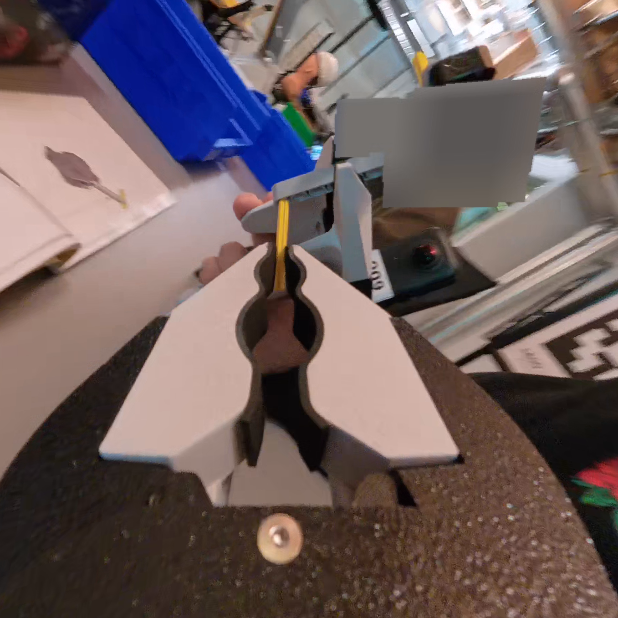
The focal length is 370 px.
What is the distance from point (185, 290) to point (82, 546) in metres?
0.274

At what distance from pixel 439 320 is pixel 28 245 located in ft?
14.065

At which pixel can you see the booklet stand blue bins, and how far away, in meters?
(171, 86), 0.392 meters

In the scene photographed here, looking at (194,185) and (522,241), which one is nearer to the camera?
(194,185)

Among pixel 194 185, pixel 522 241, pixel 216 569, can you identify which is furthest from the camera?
pixel 522 241

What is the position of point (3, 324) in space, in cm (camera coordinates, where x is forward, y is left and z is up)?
(16.6, 14.7, -0.7)

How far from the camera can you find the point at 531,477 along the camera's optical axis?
66 mm

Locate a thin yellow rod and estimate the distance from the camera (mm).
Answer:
[279,252], 136 mm

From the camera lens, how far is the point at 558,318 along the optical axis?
0.773 m

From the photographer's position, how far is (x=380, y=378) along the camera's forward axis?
8.2 centimetres

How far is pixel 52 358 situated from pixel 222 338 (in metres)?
0.143

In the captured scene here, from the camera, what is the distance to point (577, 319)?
753mm

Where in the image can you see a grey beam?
(299, 202)

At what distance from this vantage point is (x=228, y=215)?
1.589ft

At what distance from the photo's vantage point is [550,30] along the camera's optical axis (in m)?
3.002

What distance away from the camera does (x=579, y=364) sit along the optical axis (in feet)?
2.385

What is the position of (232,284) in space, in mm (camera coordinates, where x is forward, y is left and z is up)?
(107, 23, 8)

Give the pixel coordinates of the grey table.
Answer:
(43, 337)

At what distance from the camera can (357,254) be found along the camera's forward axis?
0.169 metres

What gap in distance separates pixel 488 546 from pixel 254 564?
3.3 cm

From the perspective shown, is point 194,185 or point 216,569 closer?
point 216,569
